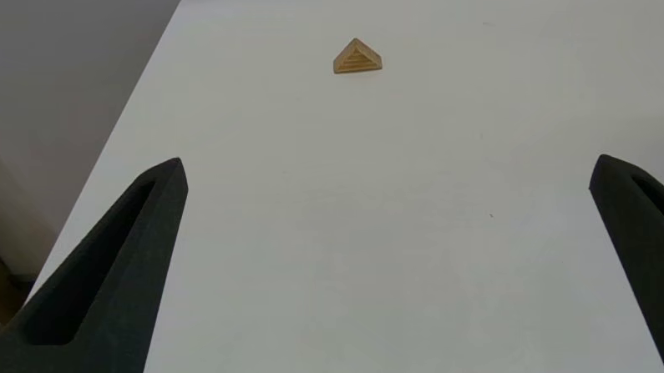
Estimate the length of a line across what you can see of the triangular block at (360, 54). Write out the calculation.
True span ~ 4.0 cm
Endpoints: (335, 57), (376, 53)
Span in the image = sqrt((376 - 335)**2 + (57 - 53)**2) = 41 px
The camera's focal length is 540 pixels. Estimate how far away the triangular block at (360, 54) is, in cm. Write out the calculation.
Distance = focal length * true span / span in the image = 540 * 4.0 / 41 = 52.7 cm
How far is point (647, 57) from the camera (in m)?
0.506
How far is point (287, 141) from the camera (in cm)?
46.3
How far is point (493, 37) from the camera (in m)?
0.556
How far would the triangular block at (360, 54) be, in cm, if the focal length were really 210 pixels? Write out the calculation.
Distance = focal length * true span / span in the image = 210 * 4.0 / 41 = 20.5 cm
